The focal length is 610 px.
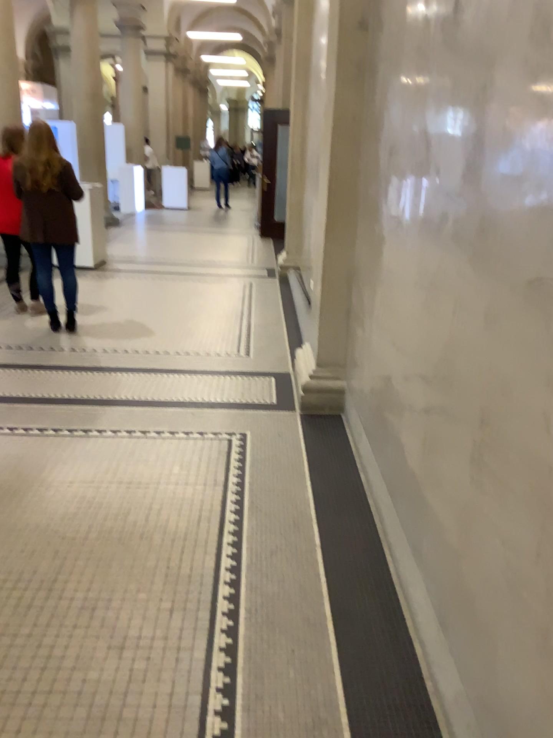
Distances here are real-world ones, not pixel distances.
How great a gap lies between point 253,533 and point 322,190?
6.41ft

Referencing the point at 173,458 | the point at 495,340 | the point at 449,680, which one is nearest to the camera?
the point at 495,340

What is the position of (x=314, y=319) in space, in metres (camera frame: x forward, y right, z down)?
(3.76, 0.22, -0.29)

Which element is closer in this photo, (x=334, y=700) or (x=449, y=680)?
(x=449, y=680)

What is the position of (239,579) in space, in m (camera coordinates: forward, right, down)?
(2.31, -0.15, 0.80)

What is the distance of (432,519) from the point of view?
73.2 inches

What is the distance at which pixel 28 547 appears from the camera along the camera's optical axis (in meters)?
2.43

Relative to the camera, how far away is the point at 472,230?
158cm

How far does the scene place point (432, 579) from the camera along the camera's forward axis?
185cm

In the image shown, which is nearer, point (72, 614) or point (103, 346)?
point (72, 614)

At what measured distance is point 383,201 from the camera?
2.64m

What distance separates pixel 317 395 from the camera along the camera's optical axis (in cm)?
383

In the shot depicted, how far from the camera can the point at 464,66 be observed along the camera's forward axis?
1.67 metres

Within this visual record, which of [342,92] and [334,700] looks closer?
[334,700]

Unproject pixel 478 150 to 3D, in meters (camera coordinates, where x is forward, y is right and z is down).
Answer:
(1.54, 0.50, -0.54)

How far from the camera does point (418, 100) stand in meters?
2.12

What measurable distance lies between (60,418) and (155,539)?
140cm

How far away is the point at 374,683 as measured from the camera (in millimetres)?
1882

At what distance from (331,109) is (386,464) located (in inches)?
78.1

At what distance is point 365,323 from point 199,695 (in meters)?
1.72

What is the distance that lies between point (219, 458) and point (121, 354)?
179cm

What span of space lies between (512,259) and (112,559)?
1833 millimetres

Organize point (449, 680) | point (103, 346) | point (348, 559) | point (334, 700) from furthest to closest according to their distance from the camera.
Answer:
point (103, 346) > point (348, 559) > point (334, 700) > point (449, 680)
